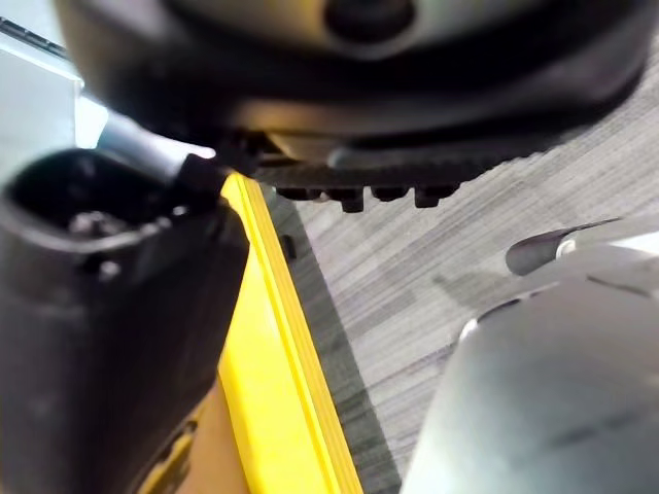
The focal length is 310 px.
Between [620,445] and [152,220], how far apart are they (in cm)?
10.2

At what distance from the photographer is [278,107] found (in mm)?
49

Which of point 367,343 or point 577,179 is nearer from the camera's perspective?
point 577,179

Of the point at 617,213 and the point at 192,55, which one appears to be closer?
the point at 192,55

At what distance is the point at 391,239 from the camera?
2.391 feet

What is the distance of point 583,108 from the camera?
0.189 feet

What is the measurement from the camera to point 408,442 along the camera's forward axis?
65.8 cm

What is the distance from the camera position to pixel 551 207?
56.9cm

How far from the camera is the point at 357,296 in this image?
0.759m

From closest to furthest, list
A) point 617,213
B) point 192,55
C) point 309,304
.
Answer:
point 192,55 < point 617,213 < point 309,304

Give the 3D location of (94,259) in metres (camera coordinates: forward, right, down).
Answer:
(0.041, -0.032, 0.001)

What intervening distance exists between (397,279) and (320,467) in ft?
1.265

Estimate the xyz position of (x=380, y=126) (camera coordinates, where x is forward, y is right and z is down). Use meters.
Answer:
(0.052, 0.007, -0.022)

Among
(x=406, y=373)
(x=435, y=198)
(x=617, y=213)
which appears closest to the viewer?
(x=435, y=198)

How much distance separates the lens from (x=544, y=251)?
0.506 meters

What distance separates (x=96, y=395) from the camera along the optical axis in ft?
0.144

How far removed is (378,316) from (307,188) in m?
0.670

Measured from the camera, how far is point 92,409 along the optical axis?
4.4 centimetres

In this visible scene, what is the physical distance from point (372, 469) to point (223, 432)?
0.341 m

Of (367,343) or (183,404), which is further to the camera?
(367,343)

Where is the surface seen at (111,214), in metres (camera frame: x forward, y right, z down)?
(0.045, -0.033, -0.006)

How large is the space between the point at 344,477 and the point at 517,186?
58.7 cm

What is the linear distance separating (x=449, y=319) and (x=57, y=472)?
0.662m
